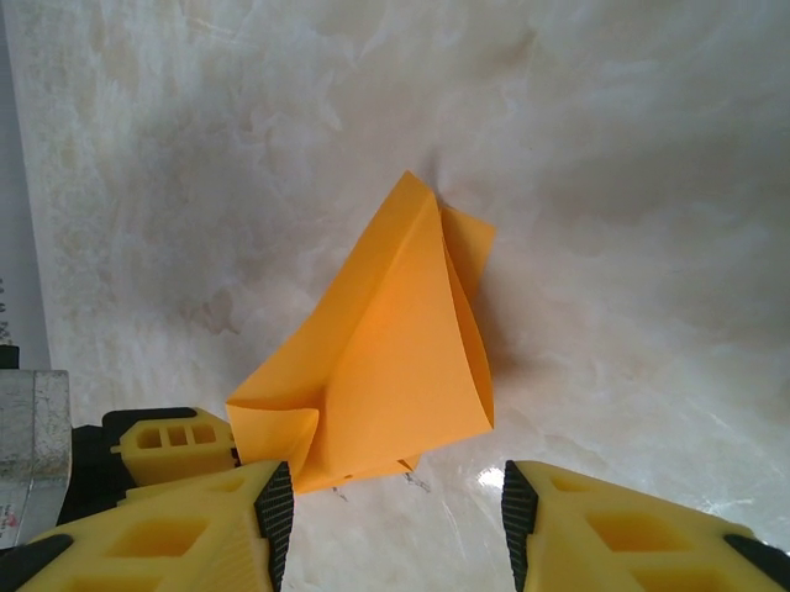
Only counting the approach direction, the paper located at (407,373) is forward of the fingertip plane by 0.075 metres.
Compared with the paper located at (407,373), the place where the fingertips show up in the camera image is lower.
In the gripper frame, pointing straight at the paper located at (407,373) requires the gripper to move down.
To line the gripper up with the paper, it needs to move 0.004 metres to the right.
